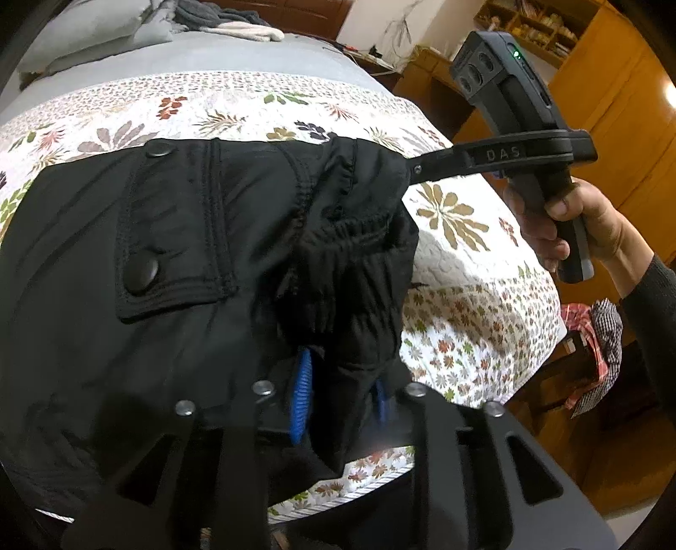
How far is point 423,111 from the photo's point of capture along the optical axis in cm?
168.7

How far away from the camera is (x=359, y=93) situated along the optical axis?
22.06 inches

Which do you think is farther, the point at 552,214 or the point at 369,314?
the point at 552,214

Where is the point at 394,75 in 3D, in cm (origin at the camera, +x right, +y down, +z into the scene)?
(40.2, -150.5, 145.1)

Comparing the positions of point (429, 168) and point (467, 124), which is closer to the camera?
point (429, 168)

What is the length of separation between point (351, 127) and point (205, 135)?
0.246m

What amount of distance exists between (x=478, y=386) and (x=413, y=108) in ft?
2.540

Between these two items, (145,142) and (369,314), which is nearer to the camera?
(369,314)

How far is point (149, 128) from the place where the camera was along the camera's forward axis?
0.868ft

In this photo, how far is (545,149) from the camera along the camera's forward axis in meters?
0.099

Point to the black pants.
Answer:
(168,253)

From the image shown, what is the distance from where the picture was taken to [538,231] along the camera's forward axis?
0.163 metres

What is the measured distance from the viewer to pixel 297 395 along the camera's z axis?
0.076 metres

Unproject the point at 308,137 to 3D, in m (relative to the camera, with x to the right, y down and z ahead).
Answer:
(-0.045, -0.205, 0.334)

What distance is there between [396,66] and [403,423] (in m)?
2.478

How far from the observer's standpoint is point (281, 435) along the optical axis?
0.062 metres

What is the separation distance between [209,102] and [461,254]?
47.8 centimetres

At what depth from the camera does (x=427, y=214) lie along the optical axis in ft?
1.076
